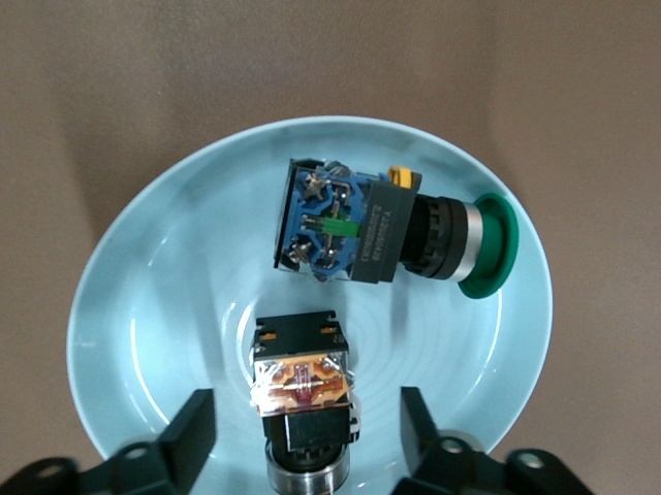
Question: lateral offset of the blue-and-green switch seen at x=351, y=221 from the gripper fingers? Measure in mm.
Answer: 16mm right to line up with the blue-and-green switch seen at x=351, y=221.

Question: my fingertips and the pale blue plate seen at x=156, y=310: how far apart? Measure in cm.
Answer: Around 7.1cm to the pale blue plate seen at x=156, y=310.

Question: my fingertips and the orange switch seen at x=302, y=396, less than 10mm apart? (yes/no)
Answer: No.

